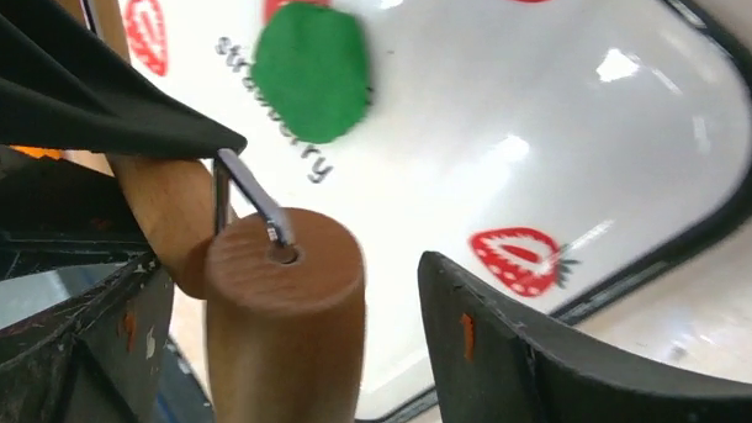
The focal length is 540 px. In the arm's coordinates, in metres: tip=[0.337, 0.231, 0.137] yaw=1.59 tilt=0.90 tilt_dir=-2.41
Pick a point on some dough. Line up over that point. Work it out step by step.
Dough: pixel (313, 69)
Going straight down, the gripper lands at: (465, 188)
Offset right in the image ≈ -0.084 m
Offset up in the image ≈ 0.052 m
Image right, in the arm's axes = (cos(yaw), sin(yaw)) = (cos(1.59), sin(1.59)) = (-0.019, 1.000)
Image up, in the arm's axes = (-sin(yaw), cos(yaw)) = (-1.000, -0.019)
Move = offset right × image right + offset up × image up = -0.084 × (-0.019, 1.000) + 0.052 × (-1.000, -0.019) = (-0.050, -0.085) m
Target = tip + move = (0.337, 0.231) + (-0.050, -0.085) = (0.287, 0.146) m
Distance to move = √((-0.050)² + (-0.085)²) = 0.099 m
Lined up to begin with (within 0.02 m)? 0.099 ≥ 0.02, so no
